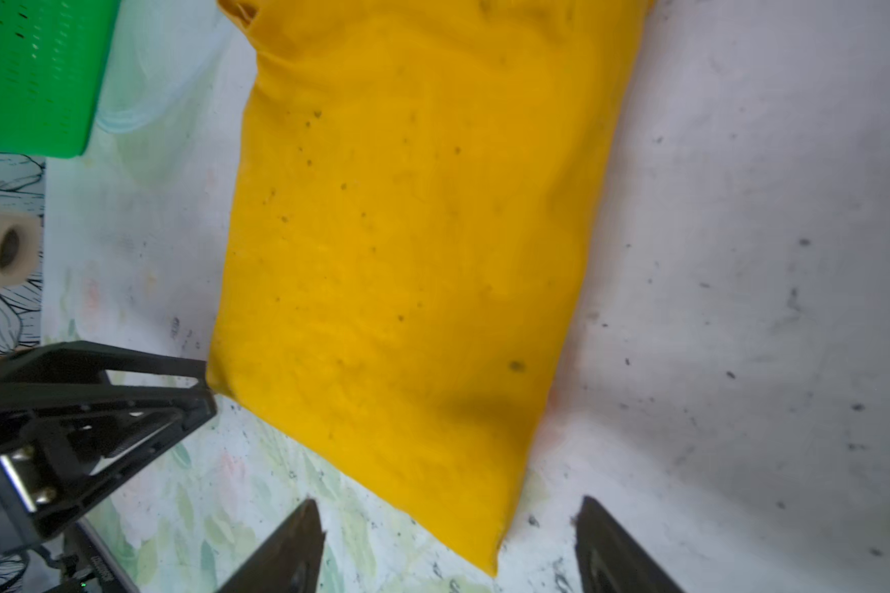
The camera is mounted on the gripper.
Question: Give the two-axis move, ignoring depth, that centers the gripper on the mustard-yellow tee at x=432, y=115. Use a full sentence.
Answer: Lining the jaws up with the mustard-yellow tee requires a translation of 0.4 cm left and 9.5 cm up.

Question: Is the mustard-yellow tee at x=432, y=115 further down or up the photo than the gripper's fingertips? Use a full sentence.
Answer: The mustard-yellow tee at x=432, y=115 is further up in the photo.

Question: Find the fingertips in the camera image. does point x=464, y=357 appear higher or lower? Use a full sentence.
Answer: In the camera image, point x=464, y=357 appears higher than the fingertips.

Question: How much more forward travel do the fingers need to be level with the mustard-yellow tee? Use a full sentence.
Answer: The forward distance from the fingertips along the gripper's axis to the mustard-yellow tee is 9.0 cm.

